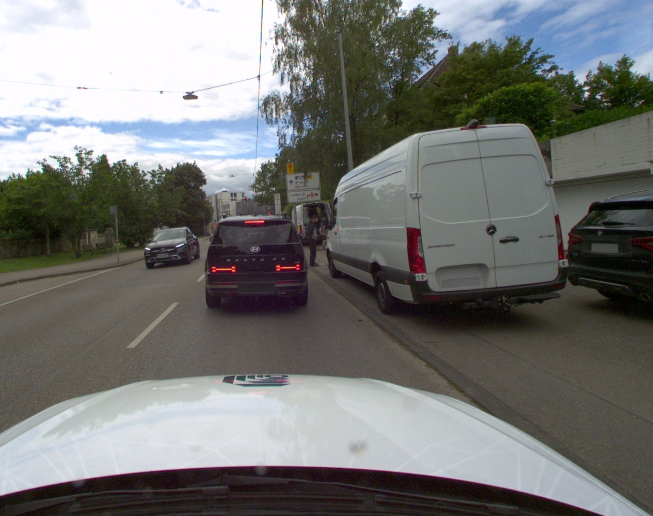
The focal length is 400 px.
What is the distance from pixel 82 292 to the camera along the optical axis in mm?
9718

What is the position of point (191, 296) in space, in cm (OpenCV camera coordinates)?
(-296, 84, 842)

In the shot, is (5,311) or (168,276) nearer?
(5,311)

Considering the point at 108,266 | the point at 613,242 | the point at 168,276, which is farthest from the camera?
the point at 108,266

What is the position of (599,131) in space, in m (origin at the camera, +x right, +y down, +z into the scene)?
(7.03, -3.38, 11.98)

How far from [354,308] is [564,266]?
3.06 m

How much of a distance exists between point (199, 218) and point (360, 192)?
186ft

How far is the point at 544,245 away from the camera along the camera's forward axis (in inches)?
223

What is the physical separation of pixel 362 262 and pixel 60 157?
20.2m

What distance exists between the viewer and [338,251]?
9926mm

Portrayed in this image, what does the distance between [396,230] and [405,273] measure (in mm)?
589

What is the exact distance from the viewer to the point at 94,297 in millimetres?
8893

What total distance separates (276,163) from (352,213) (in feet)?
187

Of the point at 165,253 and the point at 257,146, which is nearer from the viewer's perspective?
the point at 165,253

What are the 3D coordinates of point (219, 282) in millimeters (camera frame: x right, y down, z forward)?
(-1855, 424, 6712)

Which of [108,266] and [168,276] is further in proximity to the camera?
[108,266]

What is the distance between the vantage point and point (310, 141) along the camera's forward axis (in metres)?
26.4

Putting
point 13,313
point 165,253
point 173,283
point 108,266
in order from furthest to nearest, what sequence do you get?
point 108,266, point 165,253, point 173,283, point 13,313

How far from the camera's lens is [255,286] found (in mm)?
6797

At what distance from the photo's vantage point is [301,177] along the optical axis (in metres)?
23.9

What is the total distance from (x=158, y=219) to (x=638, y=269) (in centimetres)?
3375

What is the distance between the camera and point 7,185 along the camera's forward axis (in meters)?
25.6

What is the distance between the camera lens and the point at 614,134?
11577 mm
